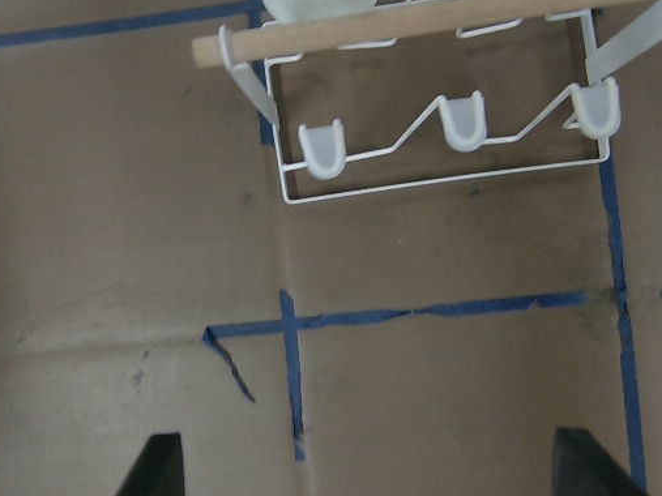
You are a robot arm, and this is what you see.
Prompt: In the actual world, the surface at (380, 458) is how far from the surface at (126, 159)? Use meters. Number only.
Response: 0.292

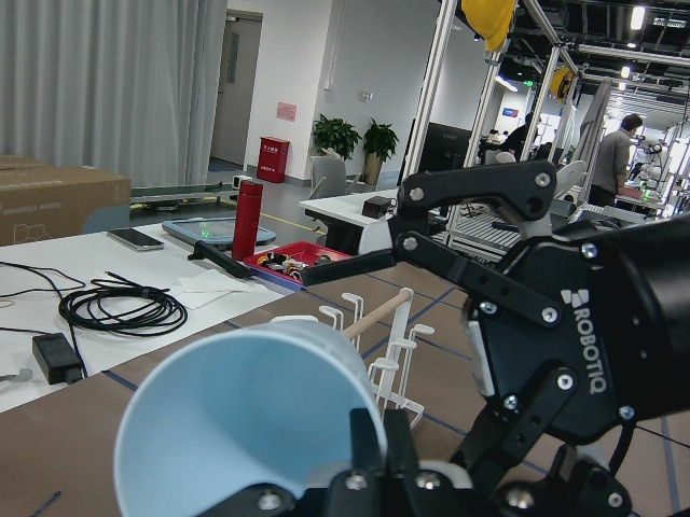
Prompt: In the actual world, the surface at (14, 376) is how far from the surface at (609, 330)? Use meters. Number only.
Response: 0.821

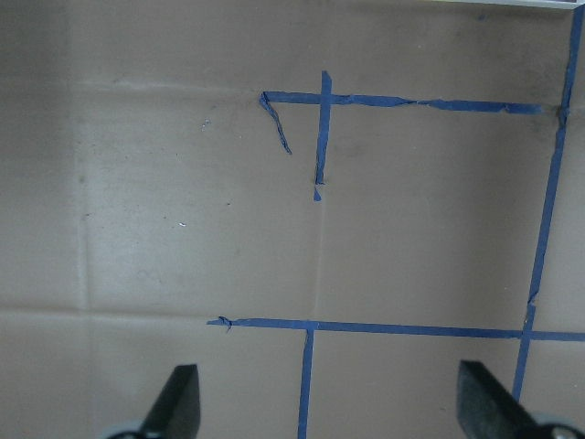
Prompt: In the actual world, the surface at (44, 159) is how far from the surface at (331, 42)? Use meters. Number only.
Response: 0.312

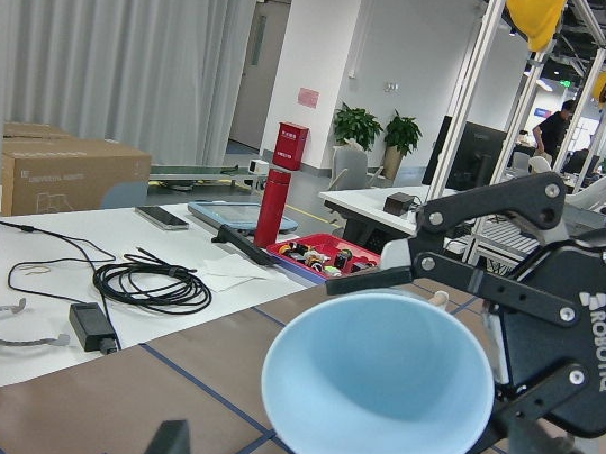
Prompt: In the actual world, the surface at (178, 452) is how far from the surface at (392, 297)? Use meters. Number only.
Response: 0.111

